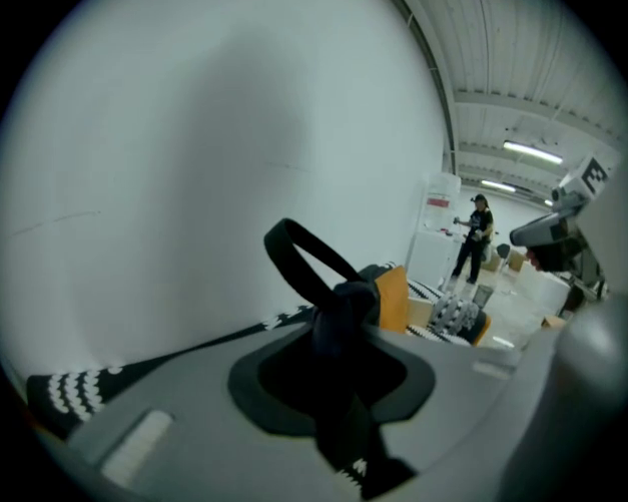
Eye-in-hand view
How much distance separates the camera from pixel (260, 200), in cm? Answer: 37.4 cm
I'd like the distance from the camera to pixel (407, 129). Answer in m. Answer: 0.723 m
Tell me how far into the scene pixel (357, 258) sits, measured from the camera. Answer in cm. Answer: 72.9 cm
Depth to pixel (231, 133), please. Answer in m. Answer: 0.267 m
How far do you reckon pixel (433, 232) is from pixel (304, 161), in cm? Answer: 137.5 cm
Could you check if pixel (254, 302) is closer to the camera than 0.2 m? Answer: no
